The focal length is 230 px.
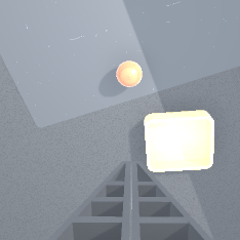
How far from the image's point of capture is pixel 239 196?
488 mm

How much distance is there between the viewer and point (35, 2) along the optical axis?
362mm

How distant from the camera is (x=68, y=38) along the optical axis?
381mm

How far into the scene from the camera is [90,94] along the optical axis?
0.419 meters

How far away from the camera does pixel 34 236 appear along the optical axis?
0.573 meters
